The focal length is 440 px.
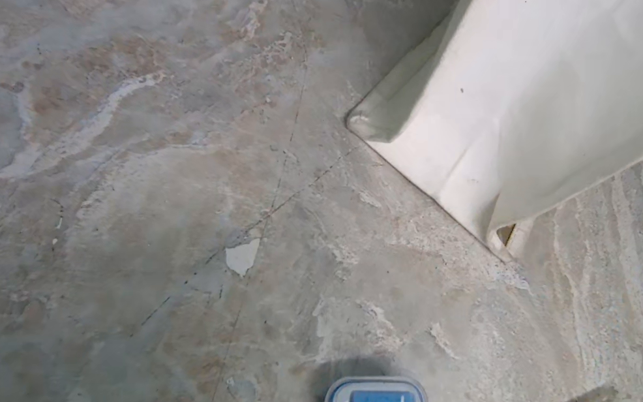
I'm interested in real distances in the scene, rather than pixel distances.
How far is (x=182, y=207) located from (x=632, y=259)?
0.34 m

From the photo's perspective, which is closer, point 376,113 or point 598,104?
point 598,104

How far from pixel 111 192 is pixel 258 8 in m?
0.16

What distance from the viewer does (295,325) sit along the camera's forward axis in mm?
231

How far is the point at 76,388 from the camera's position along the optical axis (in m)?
0.20

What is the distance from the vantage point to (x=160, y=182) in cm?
24.9

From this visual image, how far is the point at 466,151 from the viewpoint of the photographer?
281mm

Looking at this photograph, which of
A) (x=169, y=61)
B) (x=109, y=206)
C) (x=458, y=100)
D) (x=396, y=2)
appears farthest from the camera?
(x=396, y=2)

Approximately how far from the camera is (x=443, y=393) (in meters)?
0.23

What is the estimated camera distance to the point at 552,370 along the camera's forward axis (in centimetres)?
25.6

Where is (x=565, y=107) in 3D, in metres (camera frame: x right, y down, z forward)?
(0.134, -0.048, 0.224)

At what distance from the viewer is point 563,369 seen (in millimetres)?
259

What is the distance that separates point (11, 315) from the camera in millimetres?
206

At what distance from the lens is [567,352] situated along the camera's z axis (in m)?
0.27

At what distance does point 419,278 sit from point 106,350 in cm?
16.1

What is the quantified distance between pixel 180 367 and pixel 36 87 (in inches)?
5.95

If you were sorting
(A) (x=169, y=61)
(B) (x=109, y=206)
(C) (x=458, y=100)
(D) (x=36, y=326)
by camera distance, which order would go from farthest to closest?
(A) (x=169, y=61) → (C) (x=458, y=100) → (B) (x=109, y=206) → (D) (x=36, y=326)

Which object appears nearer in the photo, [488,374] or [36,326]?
[36,326]

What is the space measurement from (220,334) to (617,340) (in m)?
0.27

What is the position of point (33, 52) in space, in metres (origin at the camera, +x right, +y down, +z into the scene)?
(-0.143, -0.070, 0.263)

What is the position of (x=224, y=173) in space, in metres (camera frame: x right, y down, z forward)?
(-0.051, -0.013, 0.260)

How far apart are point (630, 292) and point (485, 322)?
0.487ft

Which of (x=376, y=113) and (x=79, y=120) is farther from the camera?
(x=376, y=113)
